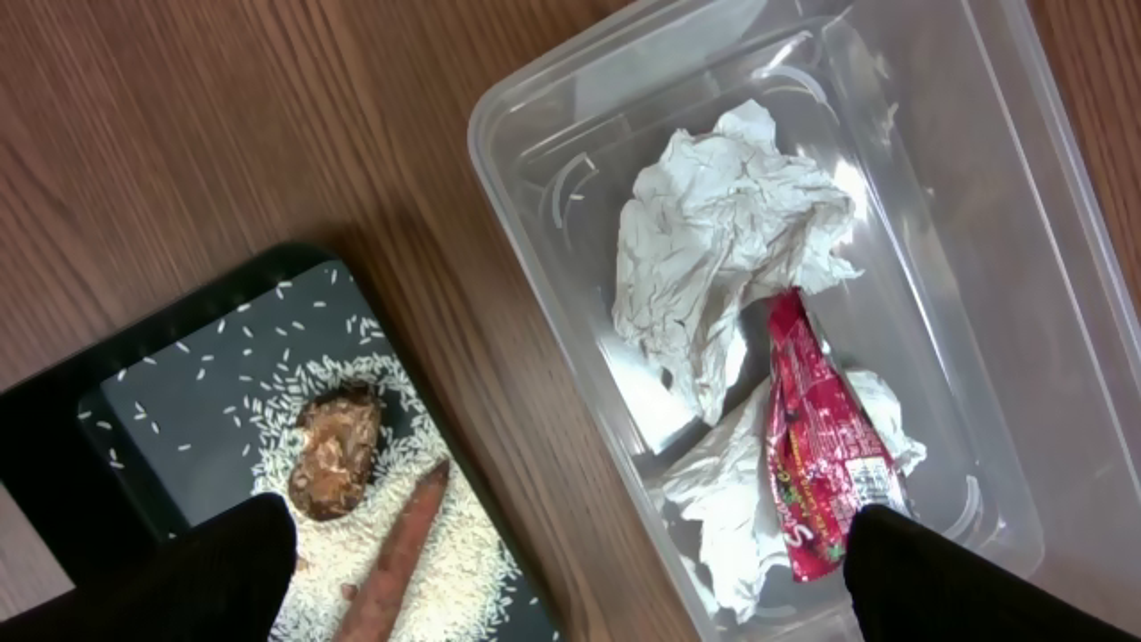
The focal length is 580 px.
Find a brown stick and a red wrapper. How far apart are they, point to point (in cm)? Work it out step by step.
Brown stick: pixel (369, 598), depth ~ 28.9 cm
Red wrapper: pixel (829, 462), depth ~ 27.2 cm
Difference in the image plane ~ 23.5 cm
Depth difference = 28.9 - 27.2 = 1.7 cm
Straight-line distance = sqrt(difference in the image plane**2 + depth difference**2) = sqrt(23.5**2 + 1.7**2) = 23.6 cm
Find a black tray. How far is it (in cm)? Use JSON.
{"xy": [104, 510], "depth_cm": 29.6}
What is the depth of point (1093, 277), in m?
0.208
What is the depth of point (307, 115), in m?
0.285
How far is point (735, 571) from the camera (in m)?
0.297
